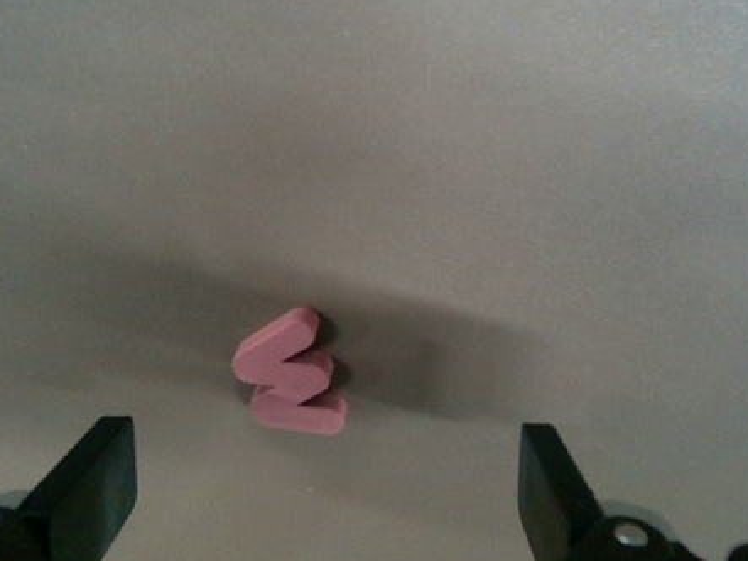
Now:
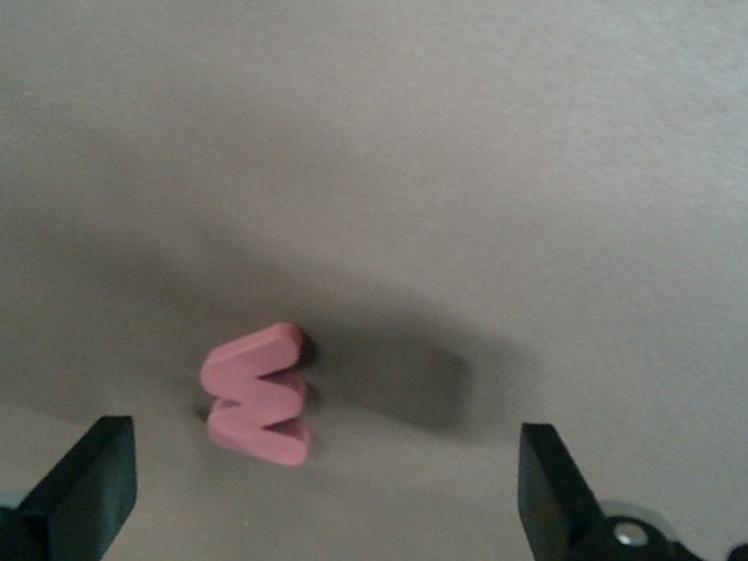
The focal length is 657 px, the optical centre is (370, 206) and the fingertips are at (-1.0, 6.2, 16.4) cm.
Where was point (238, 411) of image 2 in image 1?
[272, 392]
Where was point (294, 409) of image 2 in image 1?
[322, 385]
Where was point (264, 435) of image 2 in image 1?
[300, 411]
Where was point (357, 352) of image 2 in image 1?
[376, 330]
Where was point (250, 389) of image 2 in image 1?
[279, 372]
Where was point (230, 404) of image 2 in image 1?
[264, 387]
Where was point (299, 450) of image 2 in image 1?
[337, 420]
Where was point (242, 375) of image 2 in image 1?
[269, 361]
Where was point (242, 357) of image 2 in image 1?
[266, 343]
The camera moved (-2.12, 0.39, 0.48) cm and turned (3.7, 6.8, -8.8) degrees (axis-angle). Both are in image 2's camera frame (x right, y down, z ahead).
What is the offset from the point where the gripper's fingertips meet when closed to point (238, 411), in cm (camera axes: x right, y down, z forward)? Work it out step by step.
Match in image 1: (272, 392)
Lens distortion: small
With the camera's turn undone = (272, 392) rotated by (-3.7, -6.8, 8.8) degrees = (155, 420)
Parallax in x = 155 − 238 = -83 px
Pixels from centre = 155 − 370 = -215 px
Depth = (focal length × move right − pixels from centre × move ahead) ÷ parallax = (657 × (-2.12) − (-215) × 0.48) ÷ (-83) = (-1392.84 − (-103.2)) ÷ (-83) = -1289.64 ÷ (-83) = 15.5 cm
Right of the camera = (x − centre x) × depth ÷ focal length = (238 − 370) × 15.5 ÷ 657 = -3.1 cm
Down from the camera = (y − centre y) × depth ÷ focal length = (411 − 206) × 15.5 ÷ 657 = 4.8 cm
From the fingertips = (right, down, depth) − fingertips = (-3.1, 4.8, 15.5) − (-1.0, 6.2, 16.4) = (-2.1, -1.4, -0.9) cm
Between the fingers? maybe
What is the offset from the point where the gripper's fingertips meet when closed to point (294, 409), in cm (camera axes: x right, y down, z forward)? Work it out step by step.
Match in image 1: (322, 385)
Lens distortion: small
With the camera's turn undone = (322, 385) rotated by (-3.7, -6.8, 8.8) degrees = (210, 419)
Parallax in x = 210 − 294 = -84 px
Pixels from centre = 210 − 370 = -160 px
Depth = (focal length × move right − pixels from centre × move ahead) ÷ parallax = (657 × (-2.12) − (-160) × 0.48) ÷ (-84) = (-1392.84 − (-76.8)) ÷ (-84) = -1316.04 ÷ (-84) = 15.7 cm
Right of the camera = (x − centre x) × depth ÷ focal length = (294 − 370) × 15.7 ÷ 657 = -1.8 cm
Down from the camera = (y − centre y) × depth ÷ focal length = (409 − 206) × 15.7 ÷ 657 = 4.9 cm
From the fingertips = (right, down, depth) − fingertips = (-1.8, 4.9, 15.7) − (-1.0, 6.2, 16.4) = (-0.8, -1.3, -0.7) cm
Between the fingers? maybe
